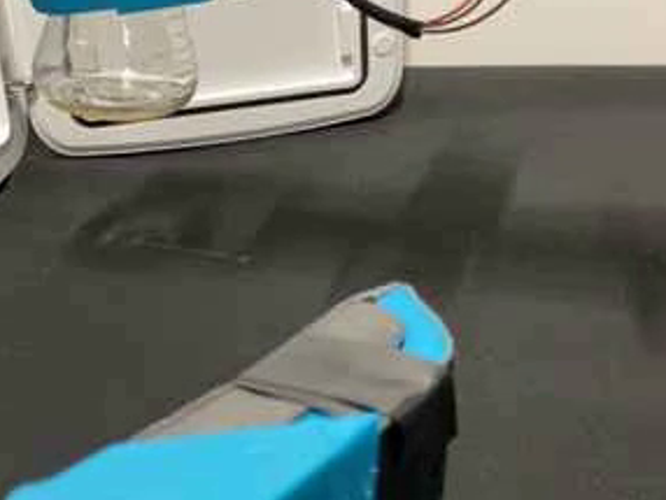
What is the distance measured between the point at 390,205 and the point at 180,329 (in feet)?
0.530

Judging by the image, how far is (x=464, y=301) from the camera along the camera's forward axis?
0.466m

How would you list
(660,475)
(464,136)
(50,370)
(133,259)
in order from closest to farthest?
1. (660,475)
2. (50,370)
3. (133,259)
4. (464,136)

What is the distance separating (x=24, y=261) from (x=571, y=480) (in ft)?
0.987

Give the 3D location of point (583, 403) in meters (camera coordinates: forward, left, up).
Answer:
(0.391, -0.090, -0.056)

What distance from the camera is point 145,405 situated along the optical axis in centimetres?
40.0

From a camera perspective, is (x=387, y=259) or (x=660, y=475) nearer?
(x=660, y=475)

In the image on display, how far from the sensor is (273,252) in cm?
52.0

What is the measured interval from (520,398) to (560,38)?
446mm

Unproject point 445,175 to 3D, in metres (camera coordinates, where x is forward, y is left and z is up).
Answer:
(0.606, -0.065, 0.043)

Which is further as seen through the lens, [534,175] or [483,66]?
[483,66]

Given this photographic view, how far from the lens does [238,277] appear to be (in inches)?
19.60

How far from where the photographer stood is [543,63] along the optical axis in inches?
31.03

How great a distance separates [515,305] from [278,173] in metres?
0.211

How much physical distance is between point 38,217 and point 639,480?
36.1 centimetres

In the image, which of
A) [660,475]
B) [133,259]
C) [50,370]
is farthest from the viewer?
[133,259]

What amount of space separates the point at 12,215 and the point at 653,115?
1.318 ft

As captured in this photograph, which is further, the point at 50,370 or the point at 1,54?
the point at 1,54

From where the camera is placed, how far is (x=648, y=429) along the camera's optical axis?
377 mm

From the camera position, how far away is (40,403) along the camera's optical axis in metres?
0.404

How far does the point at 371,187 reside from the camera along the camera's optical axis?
59.3 centimetres

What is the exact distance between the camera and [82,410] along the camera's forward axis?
1.306 ft

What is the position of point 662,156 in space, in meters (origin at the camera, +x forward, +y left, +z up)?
(0.615, -0.187, 0.054)
